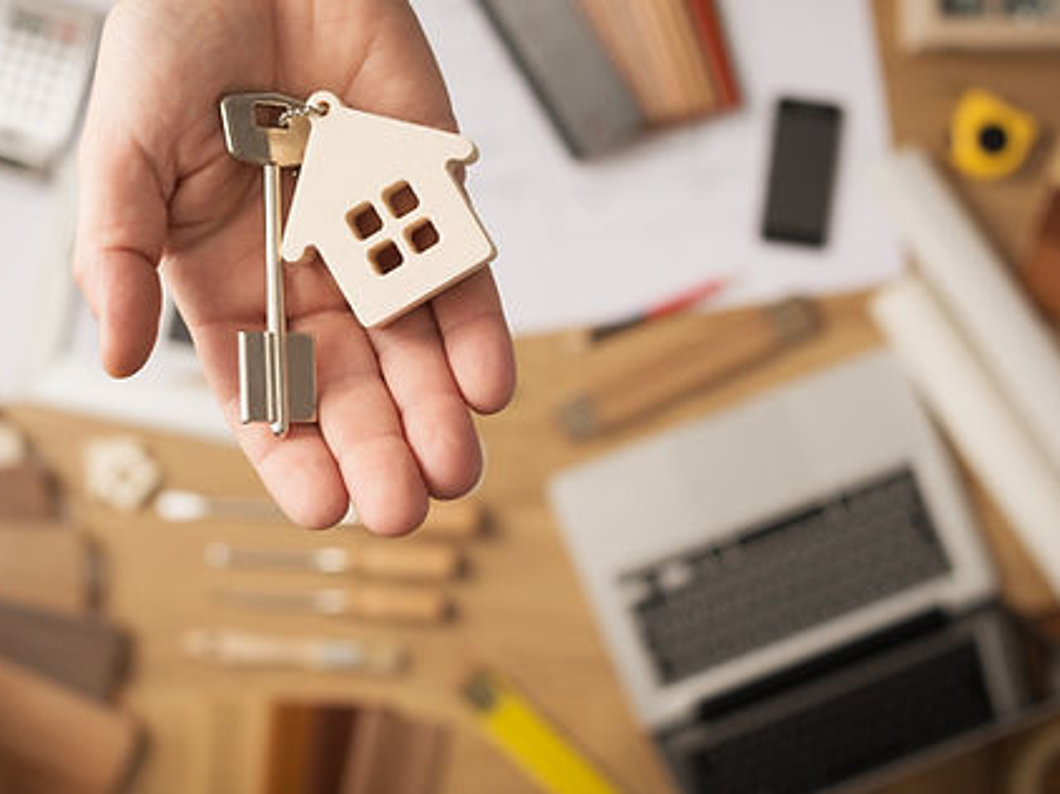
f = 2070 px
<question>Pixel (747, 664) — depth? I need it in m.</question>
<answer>Maybe 1.728 m.</answer>
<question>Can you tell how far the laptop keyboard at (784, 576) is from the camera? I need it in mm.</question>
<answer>Approximately 1731 mm.</answer>
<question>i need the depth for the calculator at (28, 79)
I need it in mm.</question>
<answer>Roughly 1766 mm.</answer>
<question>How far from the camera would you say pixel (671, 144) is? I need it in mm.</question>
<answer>Looks like 1766 mm.</answer>
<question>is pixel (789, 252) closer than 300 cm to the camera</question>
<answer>Yes.</answer>
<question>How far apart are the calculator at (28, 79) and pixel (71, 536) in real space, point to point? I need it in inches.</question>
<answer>roughly 15.4 in</answer>
